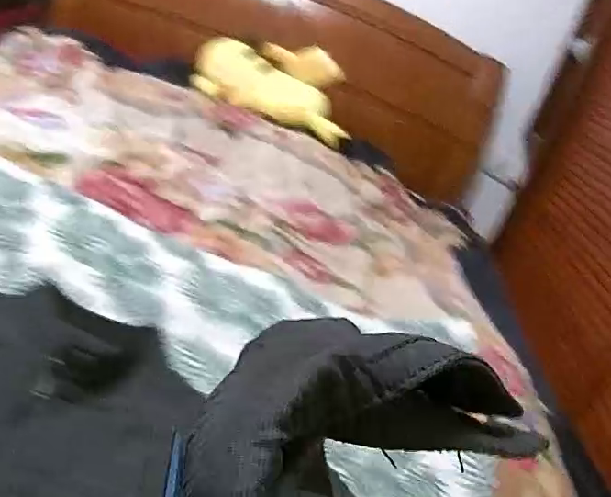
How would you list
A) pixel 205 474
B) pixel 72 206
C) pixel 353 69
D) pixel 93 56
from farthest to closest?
1. pixel 353 69
2. pixel 93 56
3. pixel 72 206
4. pixel 205 474

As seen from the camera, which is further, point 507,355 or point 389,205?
point 389,205

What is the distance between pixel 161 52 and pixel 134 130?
1.734 ft

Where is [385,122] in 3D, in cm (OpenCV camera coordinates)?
(26.1, -40.0, 175.9)

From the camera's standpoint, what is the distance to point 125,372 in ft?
1.75

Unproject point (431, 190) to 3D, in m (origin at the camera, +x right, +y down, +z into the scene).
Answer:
(0.423, -0.195, 1.846)

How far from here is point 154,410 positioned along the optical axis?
51.2 centimetres

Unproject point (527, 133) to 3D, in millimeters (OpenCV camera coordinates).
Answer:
(805, -418, 1897)

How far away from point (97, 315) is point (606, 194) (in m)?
1.12

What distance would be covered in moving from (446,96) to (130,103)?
100.2 cm

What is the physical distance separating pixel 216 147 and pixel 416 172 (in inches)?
28.84

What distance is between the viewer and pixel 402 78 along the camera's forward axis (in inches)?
68.49

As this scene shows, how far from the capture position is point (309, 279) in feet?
3.10

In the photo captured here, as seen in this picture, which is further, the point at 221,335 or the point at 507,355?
the point at 507,355

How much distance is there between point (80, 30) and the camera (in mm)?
1641

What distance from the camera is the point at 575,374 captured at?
1014mm

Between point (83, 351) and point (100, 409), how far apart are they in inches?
2.30

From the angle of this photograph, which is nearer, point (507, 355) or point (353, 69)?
point (507, 355)

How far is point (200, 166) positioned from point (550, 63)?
4.368 feet

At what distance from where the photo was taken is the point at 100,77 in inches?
55.48

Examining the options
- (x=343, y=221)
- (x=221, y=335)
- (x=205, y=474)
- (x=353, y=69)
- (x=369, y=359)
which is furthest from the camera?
(x=353, y=69)

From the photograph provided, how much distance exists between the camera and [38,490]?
0.38 m

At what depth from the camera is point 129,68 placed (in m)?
1.53
